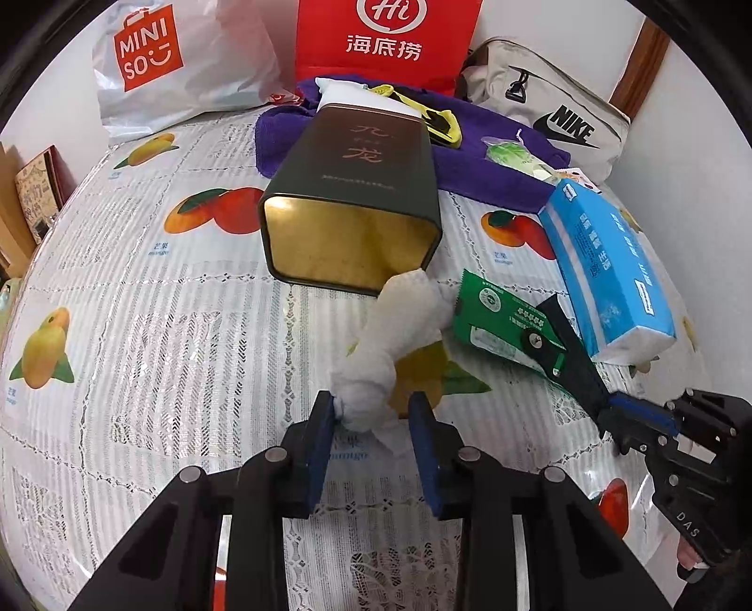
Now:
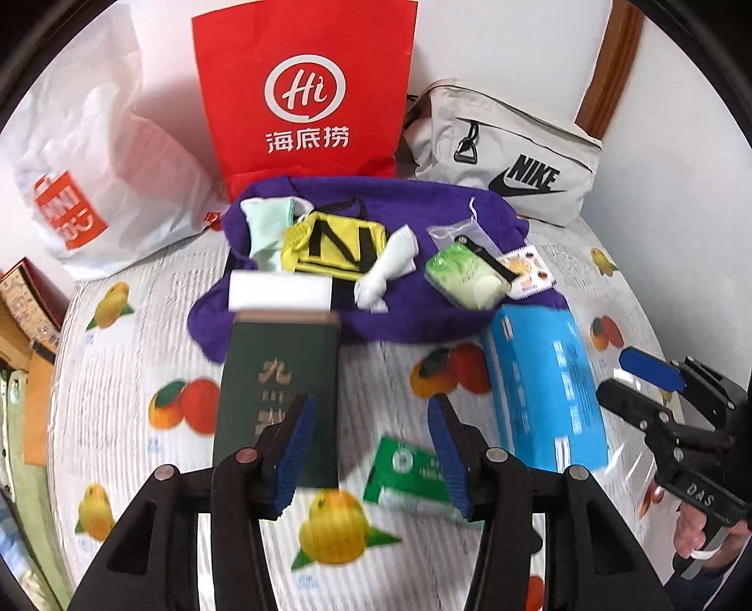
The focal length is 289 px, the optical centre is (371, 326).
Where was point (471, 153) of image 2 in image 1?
[520, 94]
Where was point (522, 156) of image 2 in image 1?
[563, 107]
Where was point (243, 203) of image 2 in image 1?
[317, 79]
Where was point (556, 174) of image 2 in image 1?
[591, 130]
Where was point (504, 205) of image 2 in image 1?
[547, 142]
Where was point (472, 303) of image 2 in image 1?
[533, 176]
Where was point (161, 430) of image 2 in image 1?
[176, 233]
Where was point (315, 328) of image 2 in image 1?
[410, 123]
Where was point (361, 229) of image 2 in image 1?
[429, 111]
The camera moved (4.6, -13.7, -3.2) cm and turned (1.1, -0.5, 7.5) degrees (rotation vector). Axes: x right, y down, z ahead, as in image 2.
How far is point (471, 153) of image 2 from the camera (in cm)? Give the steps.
In image 1: (520, 94)
Lens distortion: too large to triangulate
Estimated depth ≈ 32.1 cm
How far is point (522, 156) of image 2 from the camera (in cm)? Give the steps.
In image 1: (563, 107)
Lens distortion: too large to triangulate
Estimated depth ≈ 31.1 cm
